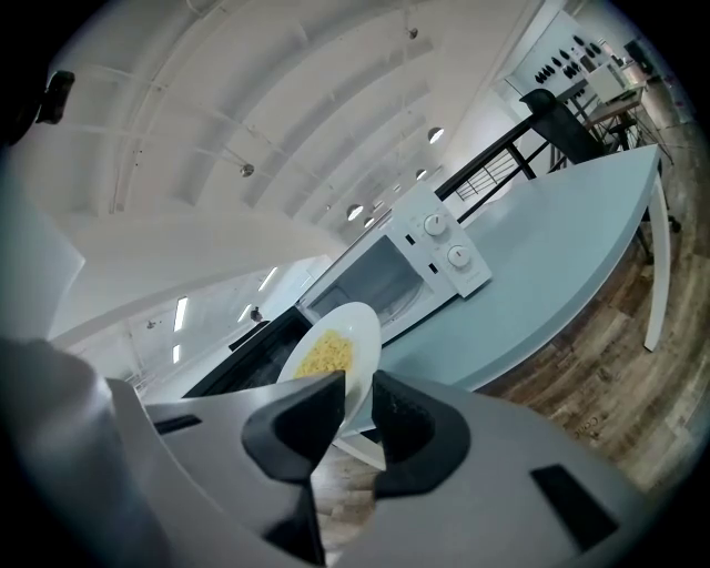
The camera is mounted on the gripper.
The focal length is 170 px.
- Who is nearer to the camera, the spot at pixel (342, 322) or the spot at pixel (426, 324)? Return JSON.
- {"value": "spot at pixel (342, 322)"}
- What depth would a depth sensor at the camera report for the plate @ (331, 354)? Report lengths in mm. Roughly is fine. Return JSON.
- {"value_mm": 156}
- What distance is the spot at pixel (448, 358) from the camera at? Report lengths in mm. Roughly is fine. Return JSON.
- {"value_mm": 250}
